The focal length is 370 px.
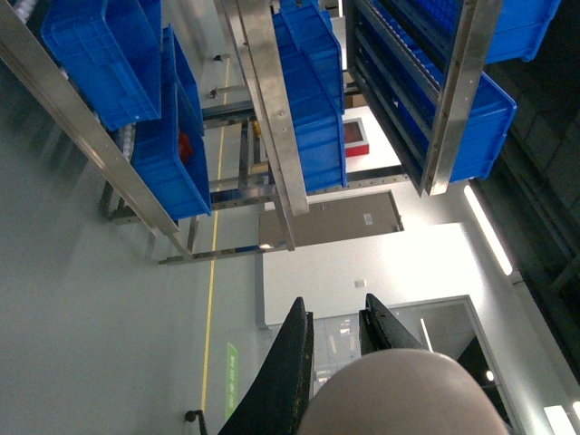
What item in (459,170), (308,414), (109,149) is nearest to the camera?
(308,414)

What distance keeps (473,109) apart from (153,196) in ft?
3.682

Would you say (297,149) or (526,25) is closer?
(526,25)

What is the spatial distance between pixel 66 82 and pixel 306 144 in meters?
0.691

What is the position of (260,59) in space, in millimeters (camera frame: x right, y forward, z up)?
(-93, 920, 428)

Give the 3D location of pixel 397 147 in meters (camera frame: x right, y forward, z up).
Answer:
(0.436, 1.580, 0.350)

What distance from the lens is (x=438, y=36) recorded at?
3.490 feet

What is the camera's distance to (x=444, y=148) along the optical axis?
1.229m

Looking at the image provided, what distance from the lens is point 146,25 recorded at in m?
1.262

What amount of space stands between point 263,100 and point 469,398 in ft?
3.435

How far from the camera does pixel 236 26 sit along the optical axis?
831mm

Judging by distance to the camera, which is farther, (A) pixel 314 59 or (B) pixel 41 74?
(A) pixel 314 59

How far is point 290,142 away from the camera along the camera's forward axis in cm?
116.8

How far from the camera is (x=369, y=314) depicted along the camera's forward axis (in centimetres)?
10.0

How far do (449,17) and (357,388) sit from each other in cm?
123.3

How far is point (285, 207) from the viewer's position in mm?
1444

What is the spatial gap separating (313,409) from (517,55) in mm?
1192

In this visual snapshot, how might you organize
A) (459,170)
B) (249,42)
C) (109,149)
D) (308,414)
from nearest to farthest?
(308,414), (249,42), (109,149), (459,170)

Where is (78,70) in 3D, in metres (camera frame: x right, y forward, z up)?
(-0.576, 0.951, 0.416)

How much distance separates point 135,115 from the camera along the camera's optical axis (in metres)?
1.091

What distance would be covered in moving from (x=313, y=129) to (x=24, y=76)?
77.2 cm

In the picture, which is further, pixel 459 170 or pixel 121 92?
pixel 459 170

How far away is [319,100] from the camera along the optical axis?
1.186m
